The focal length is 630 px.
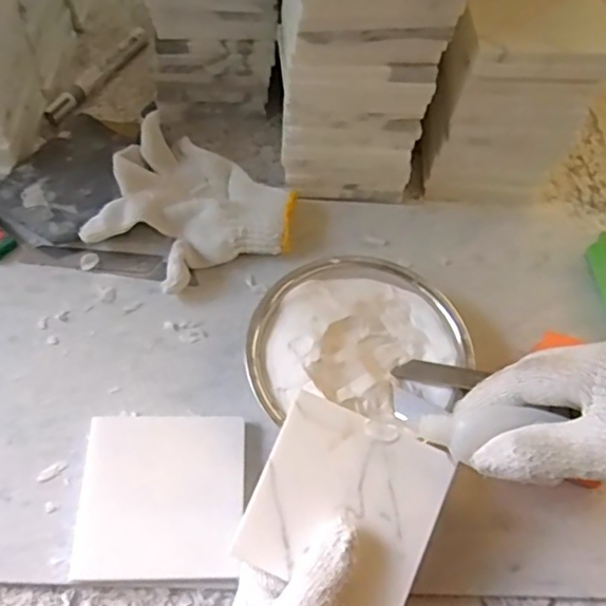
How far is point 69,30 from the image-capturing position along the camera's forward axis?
2.040 ft

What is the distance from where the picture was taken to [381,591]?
0.35 metres

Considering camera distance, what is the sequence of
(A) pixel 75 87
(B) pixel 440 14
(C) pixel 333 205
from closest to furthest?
(B) pixel 440 14
(C) pixel 333 205
(A) pixel 75 87

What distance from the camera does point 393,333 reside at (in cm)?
44.9

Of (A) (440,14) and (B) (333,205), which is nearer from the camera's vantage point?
(A) (440,14)

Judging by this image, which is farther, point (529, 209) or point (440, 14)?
point (529, 209)

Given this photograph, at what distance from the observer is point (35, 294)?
471 mm

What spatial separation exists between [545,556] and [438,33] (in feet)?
1.12

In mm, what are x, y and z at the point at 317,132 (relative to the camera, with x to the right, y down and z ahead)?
(11, -128, 473)

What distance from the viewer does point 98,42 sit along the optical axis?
644 mm

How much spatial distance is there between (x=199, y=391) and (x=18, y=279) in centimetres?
16.7

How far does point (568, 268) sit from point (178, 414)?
1.107 ft

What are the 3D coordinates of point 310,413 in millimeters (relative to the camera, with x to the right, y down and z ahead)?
(5, 64, 366)

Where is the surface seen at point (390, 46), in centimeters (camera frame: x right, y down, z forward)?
(5.6, -16.3, 40.1)

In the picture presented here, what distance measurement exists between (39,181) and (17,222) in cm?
5.2

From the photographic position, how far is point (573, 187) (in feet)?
1.89

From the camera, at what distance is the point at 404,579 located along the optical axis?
0.35 m

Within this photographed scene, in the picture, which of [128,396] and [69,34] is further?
[69,34]

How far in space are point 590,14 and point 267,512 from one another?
0.41 m

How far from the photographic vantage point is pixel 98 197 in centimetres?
51.6

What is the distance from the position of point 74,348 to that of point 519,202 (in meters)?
0.39

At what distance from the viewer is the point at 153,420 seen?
420 millimetres

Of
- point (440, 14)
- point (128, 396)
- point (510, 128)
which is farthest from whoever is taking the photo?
point (510, 128)
